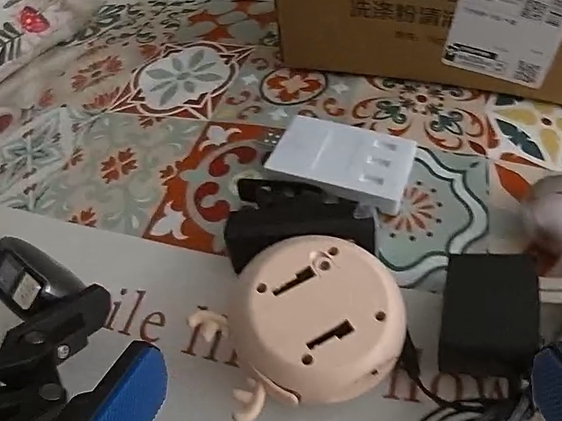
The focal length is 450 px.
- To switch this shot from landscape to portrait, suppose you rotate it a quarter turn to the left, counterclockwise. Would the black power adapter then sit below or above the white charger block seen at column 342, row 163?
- Above.
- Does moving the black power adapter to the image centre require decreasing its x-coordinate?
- Yes.
